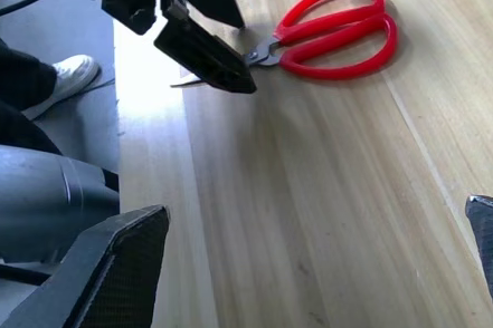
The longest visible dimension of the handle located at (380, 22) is 2.9 inches.
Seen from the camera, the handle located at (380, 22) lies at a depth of 12.2 inches.
